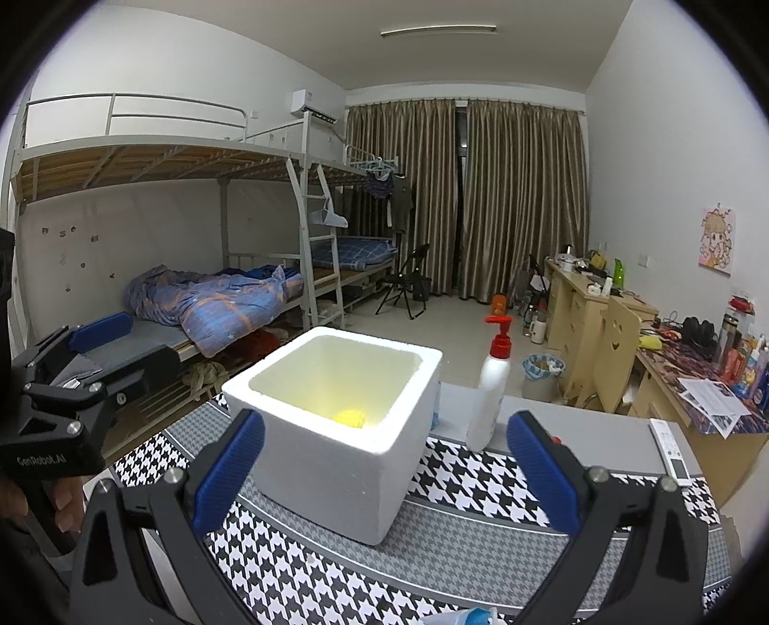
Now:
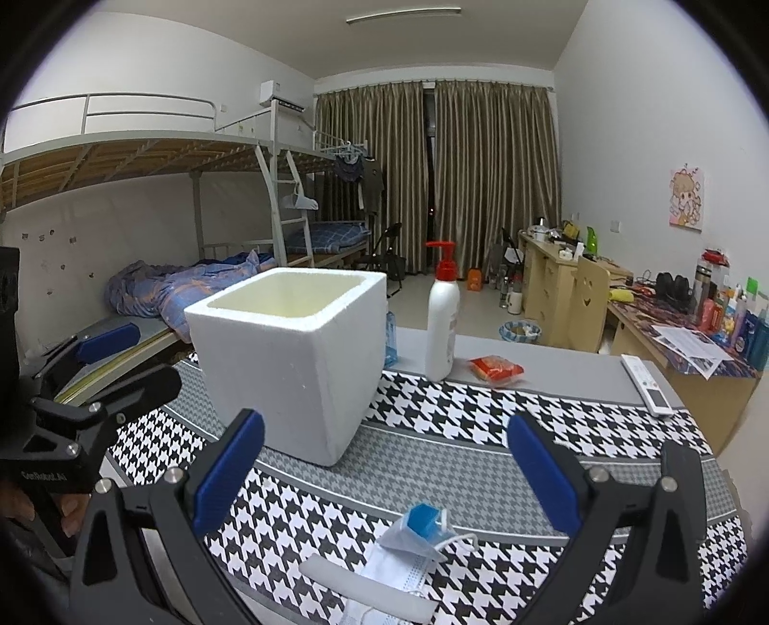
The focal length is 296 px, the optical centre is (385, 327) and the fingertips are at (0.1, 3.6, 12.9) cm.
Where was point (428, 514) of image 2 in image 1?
[481, 615]
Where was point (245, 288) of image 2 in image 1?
[289, 357]
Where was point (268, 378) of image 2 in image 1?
[325, 481]
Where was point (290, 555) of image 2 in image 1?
out of view
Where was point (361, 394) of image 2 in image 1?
[409, 475]
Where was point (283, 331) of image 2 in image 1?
[347, 448]
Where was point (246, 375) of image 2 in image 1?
[300, 473]
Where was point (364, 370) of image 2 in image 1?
[413, 454]
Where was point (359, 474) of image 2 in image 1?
[403, 554]
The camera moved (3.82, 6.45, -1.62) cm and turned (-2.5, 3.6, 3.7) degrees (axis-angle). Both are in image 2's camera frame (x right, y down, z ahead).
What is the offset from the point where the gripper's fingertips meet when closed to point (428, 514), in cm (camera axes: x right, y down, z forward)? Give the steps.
In image 1: (481, 615)
Lens distortion: too large to triangulate
Depth by eye ≈ 14.4 cm
Right of the camera ≈ 2.5 cm
Down from the camera ≈ 10.8 cm
From the fingertips = (right, down, depth) - fingertips = (2.5, 10.8, 14.4) - (0.1, 3.6, 12.9) = (2.4, 7.2, 1.5) cm
Between the fingers? no
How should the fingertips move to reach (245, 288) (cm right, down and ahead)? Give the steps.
In image 1: (289, 357)
Lens distortion: small
Corrected for the turn = (289, 357) rotated by (2.5, -3.6, -3.7) degrees = (270, 351)
Disparity in y = 351 - 288 = 63 px
Pixels from centre = 351 - 327 = 24 px
Depth = (focal length * move down - pixels from centre * move ahead) / disparity = (296 * 6.45 - 24 * (-1.62)) / 63 = (1909.2 - (-38.88)) / 63 = 1948.08 / 63 = 30.9 cm
Right of the camera ≈ -15.9 cm
Down from the camera ≈ -4.5 cm
From the fingertips = (right, down, depth) - fingertips = (-15.9, -4.5, 30.9) - (0.1, 3.6, 12.9) = (-16.0, -8.1, 18.0) cm
Between the fingers? no
